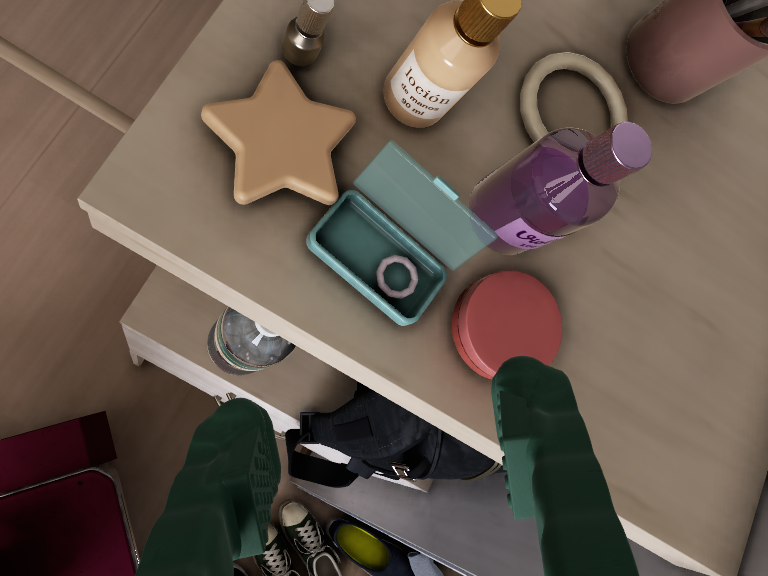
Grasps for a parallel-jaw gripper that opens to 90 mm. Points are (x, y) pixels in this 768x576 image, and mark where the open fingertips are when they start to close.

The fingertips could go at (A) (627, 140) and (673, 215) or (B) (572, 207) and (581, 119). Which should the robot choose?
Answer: B

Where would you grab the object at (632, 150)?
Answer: [[569, 127], [612, 207]]

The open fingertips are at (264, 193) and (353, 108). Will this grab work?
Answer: No

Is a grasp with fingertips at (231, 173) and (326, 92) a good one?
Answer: No

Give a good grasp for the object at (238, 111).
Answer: [[286, 257], [349, 169]]

